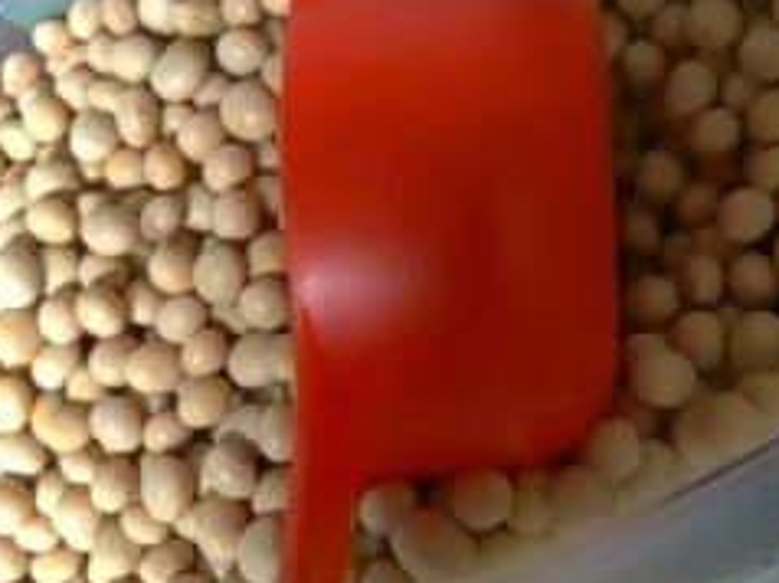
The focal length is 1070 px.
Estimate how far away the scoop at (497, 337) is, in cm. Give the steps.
True span ≈ 3.3 cm
Endpoints: (296, 336), (614, 339)
Span in the image = √((614 - 296)² + (339 - 336)²) = 318 px
Distance = focal length · true span / span in the image = 1070 · 3.3 / 318 = 11.1 cm
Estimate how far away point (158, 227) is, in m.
0.137
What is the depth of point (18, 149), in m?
0.148
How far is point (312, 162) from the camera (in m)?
0.105
